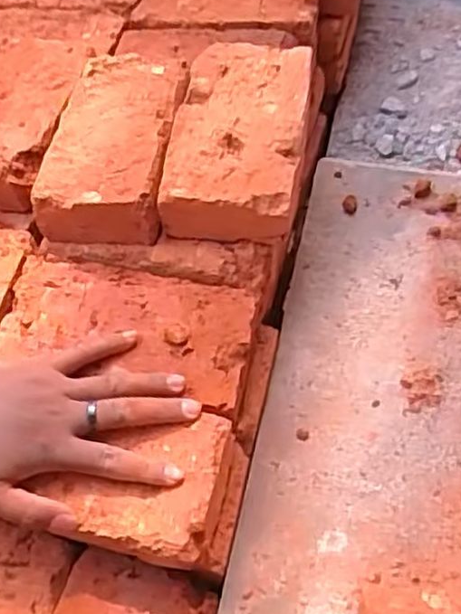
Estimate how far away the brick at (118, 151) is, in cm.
62.7
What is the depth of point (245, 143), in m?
0.58
